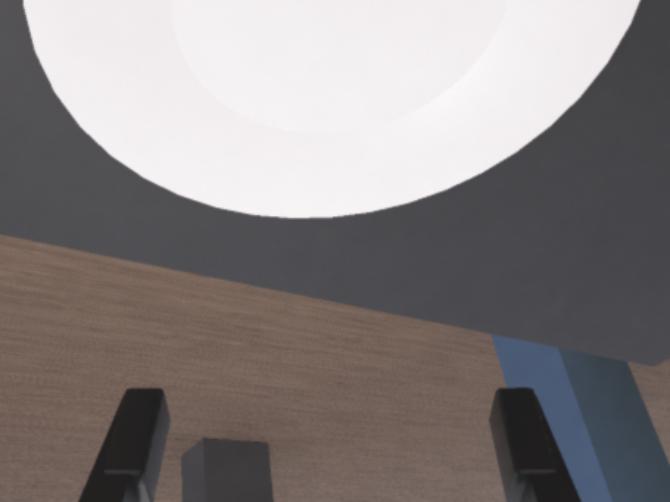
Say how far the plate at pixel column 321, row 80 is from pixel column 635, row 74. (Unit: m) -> 0.16
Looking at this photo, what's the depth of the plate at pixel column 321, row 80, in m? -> 0.32
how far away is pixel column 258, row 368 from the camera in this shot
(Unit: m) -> 2.44
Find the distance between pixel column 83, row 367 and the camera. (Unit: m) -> 2.24
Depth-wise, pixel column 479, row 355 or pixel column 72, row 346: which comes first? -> pixel column 72, row 346
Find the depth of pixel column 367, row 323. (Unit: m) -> 2.27
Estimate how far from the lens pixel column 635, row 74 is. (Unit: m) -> 0.35
